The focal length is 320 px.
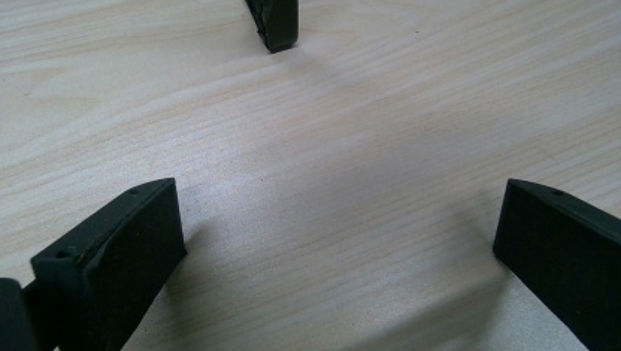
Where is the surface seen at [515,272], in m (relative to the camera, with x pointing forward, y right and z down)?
(0.089, 0.056, 0.027)

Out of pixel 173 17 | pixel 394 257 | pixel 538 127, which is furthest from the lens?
pixel 173 17

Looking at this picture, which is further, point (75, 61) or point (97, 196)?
point (75, 61)

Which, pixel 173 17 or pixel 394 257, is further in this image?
pixel 173 17

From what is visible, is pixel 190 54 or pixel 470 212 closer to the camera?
pixel 470 212

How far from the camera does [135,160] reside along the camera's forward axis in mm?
111

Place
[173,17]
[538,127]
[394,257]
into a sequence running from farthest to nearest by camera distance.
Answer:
[173,17] → [538,127] → [394,257]

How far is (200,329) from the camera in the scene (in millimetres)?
89

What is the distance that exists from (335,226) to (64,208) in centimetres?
8.8

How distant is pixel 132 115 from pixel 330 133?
74 mm

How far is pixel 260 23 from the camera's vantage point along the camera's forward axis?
131mm

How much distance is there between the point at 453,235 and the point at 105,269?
3.60 inches

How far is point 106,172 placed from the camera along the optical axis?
0.109m

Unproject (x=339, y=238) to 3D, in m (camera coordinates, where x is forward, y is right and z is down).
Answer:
(0.100, 0.009, 0.019)

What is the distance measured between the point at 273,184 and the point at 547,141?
98 millimetres

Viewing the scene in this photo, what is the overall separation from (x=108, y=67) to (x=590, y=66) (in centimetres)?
19.5

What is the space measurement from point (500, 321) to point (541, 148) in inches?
2.45

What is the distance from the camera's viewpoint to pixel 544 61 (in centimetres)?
13.1

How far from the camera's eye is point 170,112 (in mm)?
119

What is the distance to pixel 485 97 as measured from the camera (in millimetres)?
123

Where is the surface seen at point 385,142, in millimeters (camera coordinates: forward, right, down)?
(114, 26, -12)

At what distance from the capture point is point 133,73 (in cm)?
12.7

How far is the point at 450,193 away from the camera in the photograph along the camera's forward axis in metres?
0.106
